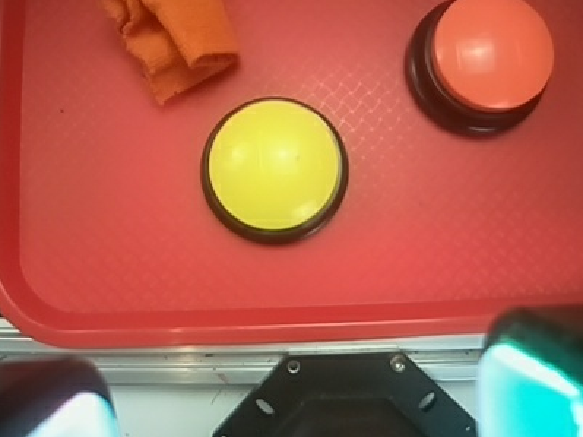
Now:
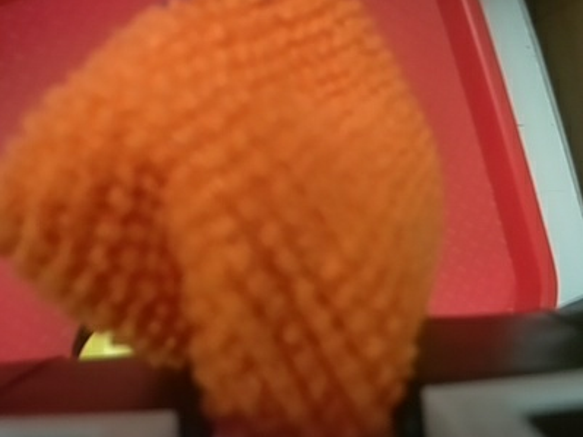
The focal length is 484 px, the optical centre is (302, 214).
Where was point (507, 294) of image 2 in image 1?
out of view
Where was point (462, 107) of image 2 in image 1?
out of view
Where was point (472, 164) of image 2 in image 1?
out of view
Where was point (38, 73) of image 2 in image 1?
out of view
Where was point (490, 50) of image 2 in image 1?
out of view
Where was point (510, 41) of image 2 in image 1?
out of view
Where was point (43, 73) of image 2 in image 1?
out of view
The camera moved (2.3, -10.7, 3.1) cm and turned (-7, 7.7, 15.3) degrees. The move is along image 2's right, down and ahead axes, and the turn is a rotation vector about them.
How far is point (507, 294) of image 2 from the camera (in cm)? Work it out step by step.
Match in image 1: out of view, so can't triangulate
Depth by eye: about 28.6 cm
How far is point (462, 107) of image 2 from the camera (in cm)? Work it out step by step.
Match in image 1: out of view, so can't triangulate
Depth by eye: about 27.6 cm
